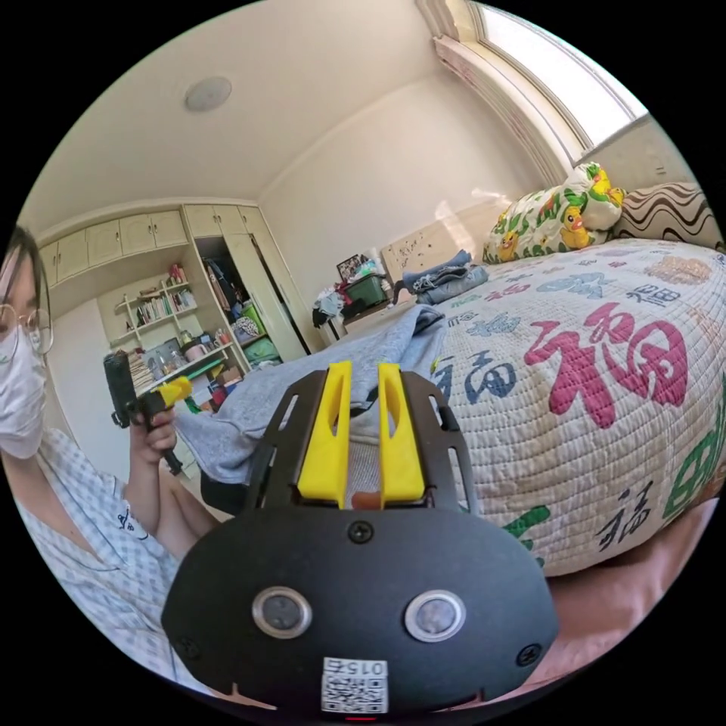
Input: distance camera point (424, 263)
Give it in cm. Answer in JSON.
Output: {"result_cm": 215.1}
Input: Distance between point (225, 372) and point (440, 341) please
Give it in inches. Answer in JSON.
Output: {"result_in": 95.4}
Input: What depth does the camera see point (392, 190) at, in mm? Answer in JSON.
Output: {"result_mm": 1996}
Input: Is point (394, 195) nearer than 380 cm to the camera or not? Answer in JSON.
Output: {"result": true}
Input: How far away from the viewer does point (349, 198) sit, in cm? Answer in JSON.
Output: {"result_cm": 222.1}
